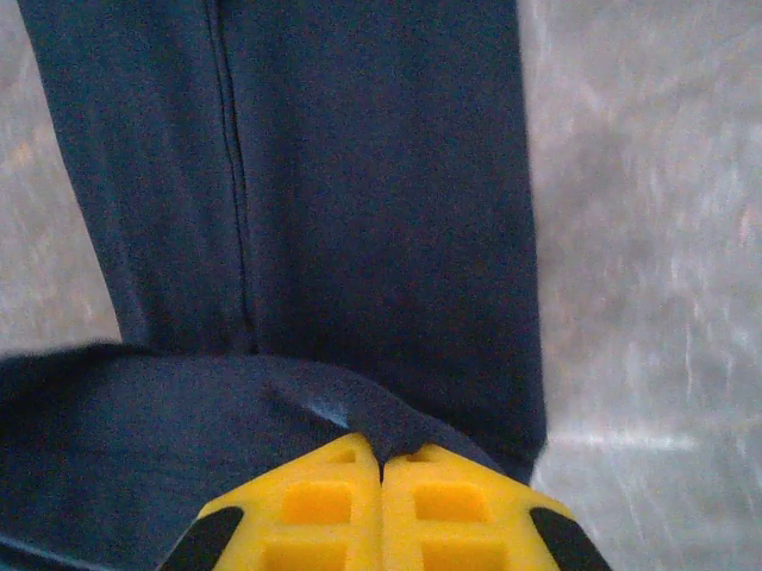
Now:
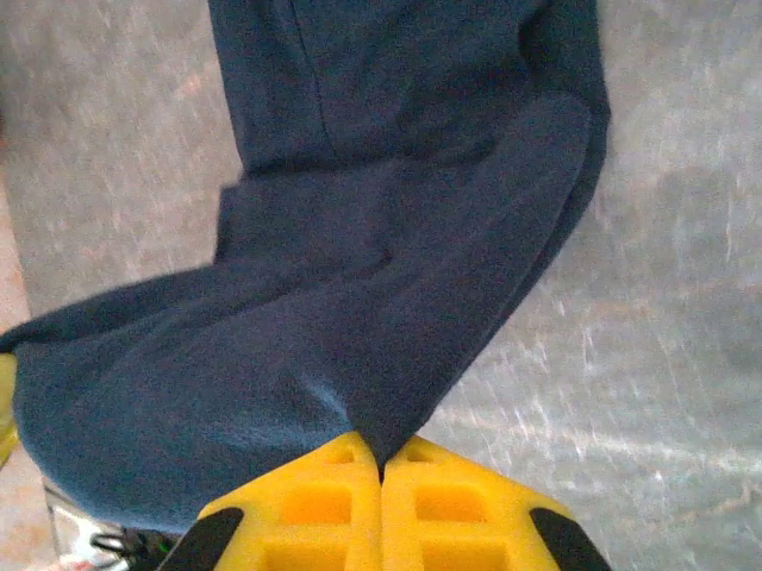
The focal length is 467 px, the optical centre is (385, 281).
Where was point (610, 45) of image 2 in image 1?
[542, 145]
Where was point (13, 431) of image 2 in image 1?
moved
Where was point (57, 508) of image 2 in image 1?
out of view
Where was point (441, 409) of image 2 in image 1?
hidden
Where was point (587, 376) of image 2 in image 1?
hidden
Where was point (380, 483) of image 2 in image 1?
on the gripper
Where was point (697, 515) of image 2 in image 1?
out of view
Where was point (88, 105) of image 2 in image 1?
out of view
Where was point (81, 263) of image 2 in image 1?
out of view
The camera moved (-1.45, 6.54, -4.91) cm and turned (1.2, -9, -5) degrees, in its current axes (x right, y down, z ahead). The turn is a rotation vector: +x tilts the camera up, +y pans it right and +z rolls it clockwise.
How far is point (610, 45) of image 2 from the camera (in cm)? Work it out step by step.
Match in image 1: (542, 145)
Lens distortion: small
With the camera's turn undone = (542, 145) rotated by (-1.2, 9, 5) degrees = (640, 165)
Shift in y = 165 - 45 = 120 px
Pixels from centre = 165 - 281 = -116 px
Depth = (focal length * move down - pixels from centre * move ahead) / shift = (467 * 6.54 - (-116) * (-4.91)) / 120 = (3054.18 - 569.56) / 120 = 2484.62 / 120 = 20.7 cm
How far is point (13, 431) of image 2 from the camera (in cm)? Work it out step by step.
Match in image 1: it moved, so can't triangulate
Depth ~ 18.8 cm
